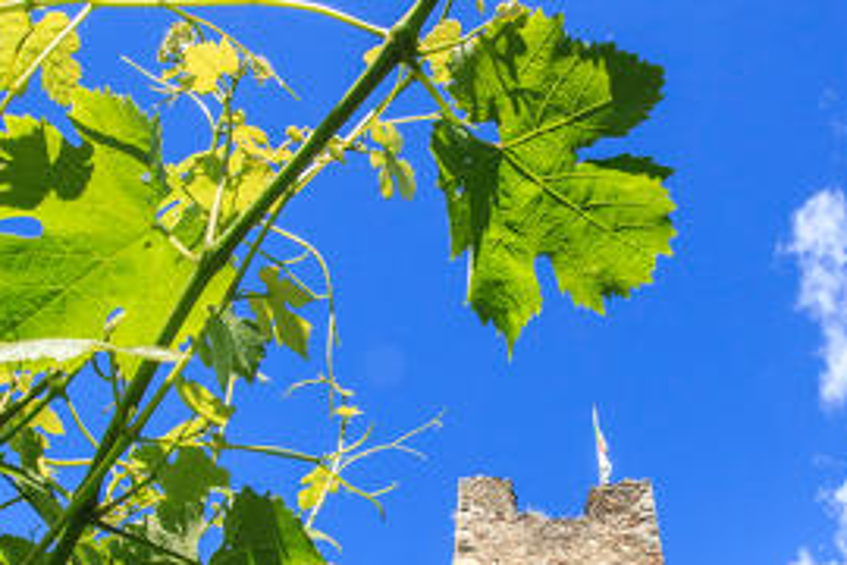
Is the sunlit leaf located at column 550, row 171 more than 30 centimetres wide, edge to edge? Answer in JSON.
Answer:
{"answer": false}
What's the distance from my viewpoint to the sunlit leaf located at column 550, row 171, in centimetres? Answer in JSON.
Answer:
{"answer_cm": 43.9}
